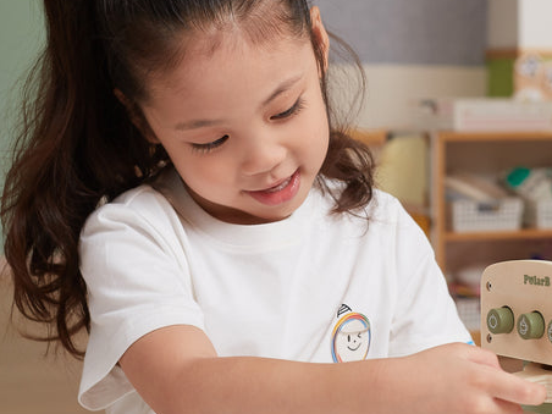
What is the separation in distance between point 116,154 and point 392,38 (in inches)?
222

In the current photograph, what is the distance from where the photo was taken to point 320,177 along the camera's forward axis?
3.63 feet

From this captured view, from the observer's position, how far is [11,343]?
4464 mm

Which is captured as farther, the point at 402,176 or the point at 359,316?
the point at 402,176

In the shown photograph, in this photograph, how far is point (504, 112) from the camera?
14.0ft

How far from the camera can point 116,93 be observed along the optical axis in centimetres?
105

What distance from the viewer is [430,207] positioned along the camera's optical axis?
4227 mm

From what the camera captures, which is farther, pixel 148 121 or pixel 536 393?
pixel 148 121

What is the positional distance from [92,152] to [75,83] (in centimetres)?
6

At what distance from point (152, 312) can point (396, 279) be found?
26 centimetres

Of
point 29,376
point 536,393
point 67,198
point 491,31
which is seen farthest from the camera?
point 491,31

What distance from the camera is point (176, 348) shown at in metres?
0.87

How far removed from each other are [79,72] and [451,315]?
1.17 feet

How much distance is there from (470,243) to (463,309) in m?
0.33

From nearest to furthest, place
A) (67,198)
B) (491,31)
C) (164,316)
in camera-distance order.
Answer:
(164,316) → (67,198) → (491,31)

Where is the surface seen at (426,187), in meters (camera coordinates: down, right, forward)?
(-0.06, 0.49, 4.30)

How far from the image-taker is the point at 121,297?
3.02 ft

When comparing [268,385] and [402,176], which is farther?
[402,176]

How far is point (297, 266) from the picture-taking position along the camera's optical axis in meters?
1.05

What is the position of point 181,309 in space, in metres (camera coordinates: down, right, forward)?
(0.07, -0.06, 0.90)

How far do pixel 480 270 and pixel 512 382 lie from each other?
3.67m

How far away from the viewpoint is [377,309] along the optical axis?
1069 millimetres

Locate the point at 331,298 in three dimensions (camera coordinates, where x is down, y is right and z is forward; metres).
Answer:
(0.07, 0.04, 1.05)
